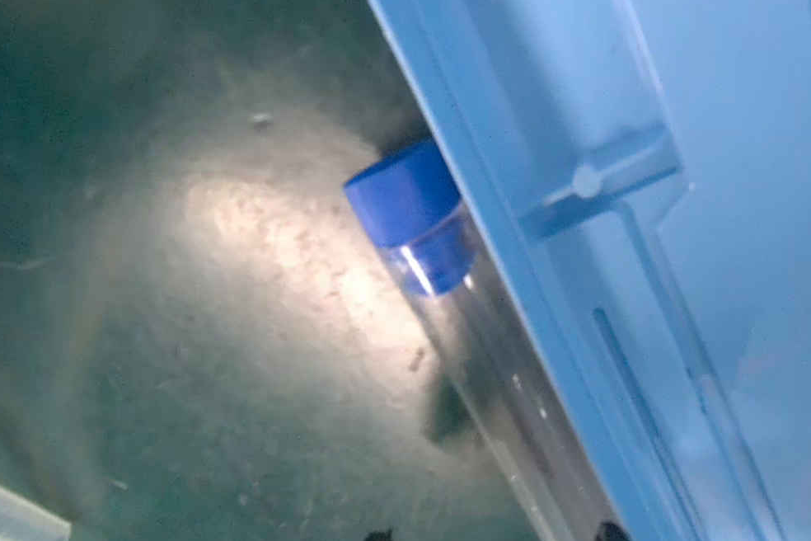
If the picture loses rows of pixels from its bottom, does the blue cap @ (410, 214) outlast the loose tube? Yes.
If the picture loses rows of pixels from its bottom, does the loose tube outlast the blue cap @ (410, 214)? No.
